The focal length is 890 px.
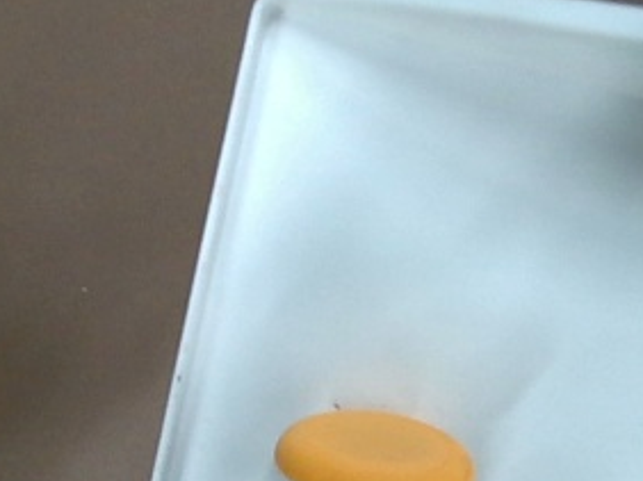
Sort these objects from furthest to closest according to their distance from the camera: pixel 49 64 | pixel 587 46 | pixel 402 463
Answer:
pixel 49 64, pixel 402 463, pixel 587 46

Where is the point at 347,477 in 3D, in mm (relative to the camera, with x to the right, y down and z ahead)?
(5, 48, 175)

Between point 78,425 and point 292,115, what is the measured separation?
0.28 meters

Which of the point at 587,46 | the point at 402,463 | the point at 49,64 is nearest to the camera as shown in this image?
the point at 587,46

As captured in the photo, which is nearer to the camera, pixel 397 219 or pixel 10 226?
pixel 397 219

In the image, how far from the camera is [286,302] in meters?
0.20

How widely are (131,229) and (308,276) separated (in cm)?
23.1

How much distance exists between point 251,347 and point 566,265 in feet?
0.24

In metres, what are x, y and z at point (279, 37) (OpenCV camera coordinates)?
(-0.009, -0.042, 0.186)

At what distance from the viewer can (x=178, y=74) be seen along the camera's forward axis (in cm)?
40.0

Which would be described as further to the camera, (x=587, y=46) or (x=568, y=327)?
(x=568, y=327)

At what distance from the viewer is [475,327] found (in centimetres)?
19.6

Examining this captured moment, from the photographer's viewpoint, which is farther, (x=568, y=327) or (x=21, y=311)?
(x=21, y=311)

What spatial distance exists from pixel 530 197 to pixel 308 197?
1.89 inches

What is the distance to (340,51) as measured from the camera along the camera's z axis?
0.18 m

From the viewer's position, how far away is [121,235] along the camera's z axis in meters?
0.41

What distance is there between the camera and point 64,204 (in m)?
0.41

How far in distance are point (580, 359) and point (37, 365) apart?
29.6 centimetres

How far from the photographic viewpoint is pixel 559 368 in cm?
19.6

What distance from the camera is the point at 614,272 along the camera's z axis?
0.627 feet

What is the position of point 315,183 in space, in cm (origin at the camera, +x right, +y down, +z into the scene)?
(-0.1, -1.2, 19.1)

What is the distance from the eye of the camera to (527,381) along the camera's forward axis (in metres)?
0.20

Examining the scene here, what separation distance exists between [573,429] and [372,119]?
0.08m
